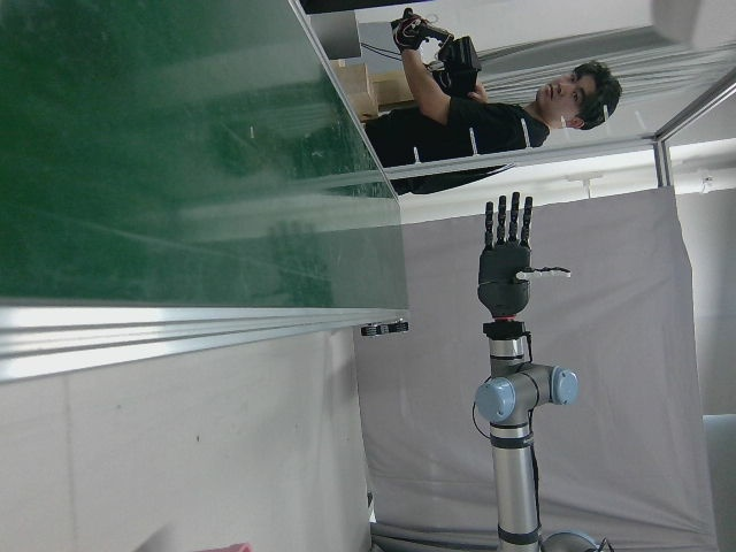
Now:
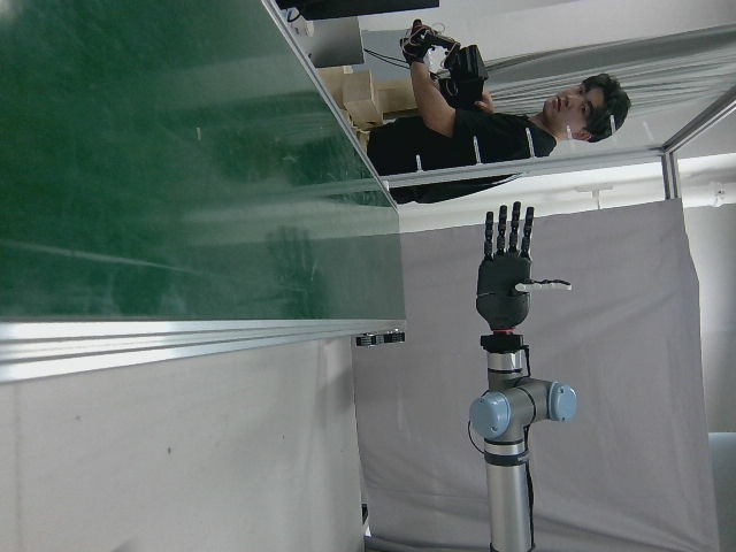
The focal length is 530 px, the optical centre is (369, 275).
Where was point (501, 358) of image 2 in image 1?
[504, 344]
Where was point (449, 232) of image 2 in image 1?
[448, 223]
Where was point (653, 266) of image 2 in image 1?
[648, 252]
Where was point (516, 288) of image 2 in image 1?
[517, 276]
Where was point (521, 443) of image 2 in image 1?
[526, 426]
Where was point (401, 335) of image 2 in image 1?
[405, 324]
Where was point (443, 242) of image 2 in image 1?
[442, 232]
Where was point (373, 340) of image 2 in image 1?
[378, 330]
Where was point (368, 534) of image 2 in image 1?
[373, 520]
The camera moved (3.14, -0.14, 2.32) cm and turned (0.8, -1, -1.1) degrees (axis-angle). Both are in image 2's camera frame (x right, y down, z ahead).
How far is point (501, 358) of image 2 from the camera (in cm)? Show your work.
In image 1: (504, 344)
Lens distortion: small
Corrected for the turn = (504, 344) rotated by (-0.8, 1, 1.1) degrees = (513, 355)
Parallax in x = 513 - 501 = 12 px
Pixels from centre = 513 - 369 = 144 px
Depth = (focal length * move right - pixels from centre * move ahead) / parallax = (530 * 3.14 - 144 * 2.32) / 12 = (1664.2 - 334.08) / 12 = 1330.12 / 12 = 110.8 cm
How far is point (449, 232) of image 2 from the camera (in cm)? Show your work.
In image 1: (448, 223)
Lens distortion: small
Corrected for the turn = (448, 223) rotated by (-0.8, 1, 1.1) degrees = (458, 232)
Parallax in x = 458 - 449 = 9 px, too small to triangulate
Estimated depth: about 150.2 cm
